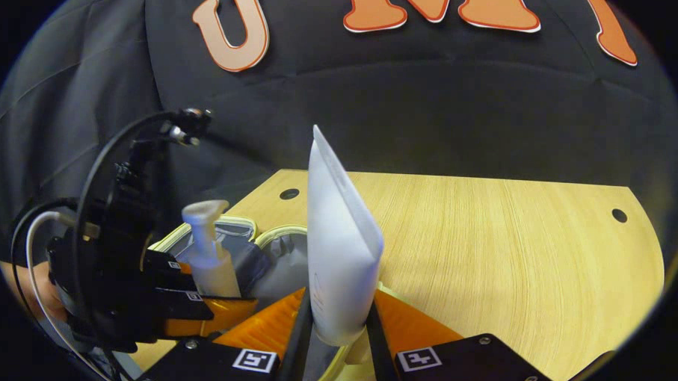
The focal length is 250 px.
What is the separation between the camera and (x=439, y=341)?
77mm

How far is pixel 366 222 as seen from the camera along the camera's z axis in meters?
0.083

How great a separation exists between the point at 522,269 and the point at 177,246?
0.611 m

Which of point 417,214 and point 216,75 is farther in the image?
point 216,75

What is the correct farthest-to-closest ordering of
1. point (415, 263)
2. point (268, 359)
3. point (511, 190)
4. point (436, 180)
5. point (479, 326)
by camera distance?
point (436, 180), point (511, 190), point (415, 263), point (479, 326), point (268, 359)

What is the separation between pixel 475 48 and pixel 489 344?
18.04 inches

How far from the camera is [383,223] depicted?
46.3cm

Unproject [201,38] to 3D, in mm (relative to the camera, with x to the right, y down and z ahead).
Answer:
(-372, -492, 485)

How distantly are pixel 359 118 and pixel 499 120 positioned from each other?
30.1cm

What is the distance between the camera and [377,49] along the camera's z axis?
15.28 inches

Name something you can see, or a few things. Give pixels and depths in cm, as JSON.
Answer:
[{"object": "suitcase", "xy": [272, 246], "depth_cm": 37.1}]

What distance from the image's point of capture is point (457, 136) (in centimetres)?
46.6

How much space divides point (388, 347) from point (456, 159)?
0.521 meters

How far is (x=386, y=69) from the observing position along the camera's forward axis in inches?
16.30

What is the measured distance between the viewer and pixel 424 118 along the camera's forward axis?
0.467m

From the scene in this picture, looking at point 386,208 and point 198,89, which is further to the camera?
point 198,89

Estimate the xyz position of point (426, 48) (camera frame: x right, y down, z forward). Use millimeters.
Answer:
(156, -284, 350)

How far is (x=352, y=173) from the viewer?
66.8 centimetres
